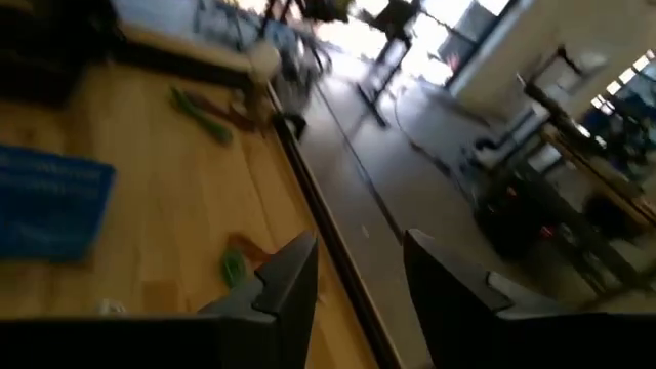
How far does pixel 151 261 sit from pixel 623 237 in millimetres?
3344

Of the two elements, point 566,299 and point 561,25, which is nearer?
point 566,299

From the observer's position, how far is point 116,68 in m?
0.62

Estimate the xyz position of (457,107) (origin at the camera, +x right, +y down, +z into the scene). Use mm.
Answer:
(1899, -1213, 5104)

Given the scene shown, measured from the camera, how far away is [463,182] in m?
3.43

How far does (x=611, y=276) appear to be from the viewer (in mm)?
2695

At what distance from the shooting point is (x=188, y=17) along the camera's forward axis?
2.93m

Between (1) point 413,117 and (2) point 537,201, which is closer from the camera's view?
(2) point 537,201

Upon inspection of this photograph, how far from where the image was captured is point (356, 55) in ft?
14.36

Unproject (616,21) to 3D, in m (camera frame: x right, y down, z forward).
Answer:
(3.552, -2.077, 4.145)

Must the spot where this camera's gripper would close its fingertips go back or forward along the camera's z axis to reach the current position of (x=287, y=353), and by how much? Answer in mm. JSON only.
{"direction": "back", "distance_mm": 44}

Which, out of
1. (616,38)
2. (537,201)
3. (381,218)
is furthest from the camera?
(616,38)

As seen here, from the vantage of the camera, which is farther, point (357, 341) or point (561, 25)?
point (561, 25)

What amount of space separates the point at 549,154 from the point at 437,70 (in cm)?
244.7

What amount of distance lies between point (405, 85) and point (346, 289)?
454.7cm

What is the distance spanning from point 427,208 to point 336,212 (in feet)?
3.18

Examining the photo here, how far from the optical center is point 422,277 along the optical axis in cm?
8.8

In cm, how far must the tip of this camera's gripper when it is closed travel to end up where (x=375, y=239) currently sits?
205.4

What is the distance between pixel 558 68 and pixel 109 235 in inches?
144.33

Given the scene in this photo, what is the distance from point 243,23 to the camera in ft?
11.19

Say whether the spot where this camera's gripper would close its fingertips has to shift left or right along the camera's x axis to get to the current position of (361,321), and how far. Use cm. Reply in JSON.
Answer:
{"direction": "right", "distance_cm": 2.9}

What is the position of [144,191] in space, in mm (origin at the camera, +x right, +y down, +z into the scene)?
(-269, 8, 465)

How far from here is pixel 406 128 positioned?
3.64 m

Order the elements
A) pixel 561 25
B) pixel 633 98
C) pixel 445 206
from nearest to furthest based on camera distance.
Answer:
pixel 445 206
pixel 633 98
pixel 561 25

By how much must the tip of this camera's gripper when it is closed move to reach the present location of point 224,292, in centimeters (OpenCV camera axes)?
(-15.0, 11.8, 31.2)

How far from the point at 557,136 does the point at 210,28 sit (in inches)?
127.62

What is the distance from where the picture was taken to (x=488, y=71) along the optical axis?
4.98 meters
